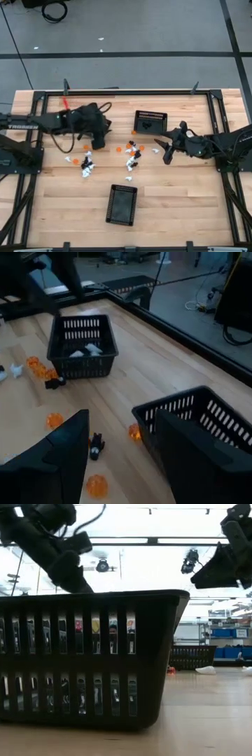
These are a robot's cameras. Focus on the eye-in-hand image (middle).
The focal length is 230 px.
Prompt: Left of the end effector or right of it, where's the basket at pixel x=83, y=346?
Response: left

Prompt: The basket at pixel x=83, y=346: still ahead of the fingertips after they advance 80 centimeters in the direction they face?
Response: no

